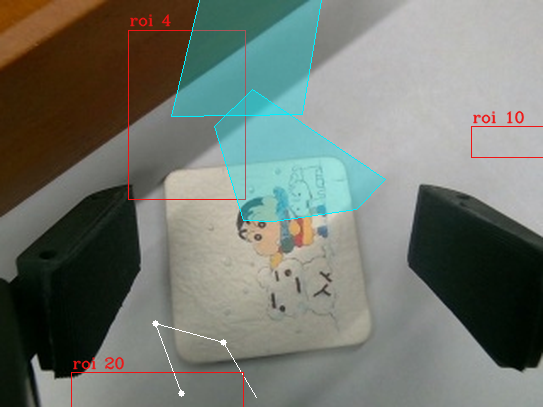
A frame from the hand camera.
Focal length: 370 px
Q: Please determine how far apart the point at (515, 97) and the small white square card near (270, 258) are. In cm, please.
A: Approximately 10.5 cm.
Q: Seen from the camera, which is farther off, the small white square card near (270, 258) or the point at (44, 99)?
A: I'd go with the small white square card near (270, 258).
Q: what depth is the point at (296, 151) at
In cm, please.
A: About 12.4 cm.
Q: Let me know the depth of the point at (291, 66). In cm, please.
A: 13.0 cm.
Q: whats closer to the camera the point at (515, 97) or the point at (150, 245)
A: The point at (150, 245) is in front.
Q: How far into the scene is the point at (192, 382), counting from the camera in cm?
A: 10.7 cm from the camera.
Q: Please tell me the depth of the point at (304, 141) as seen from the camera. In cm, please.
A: It's roughly 12.5 cm from the lens.
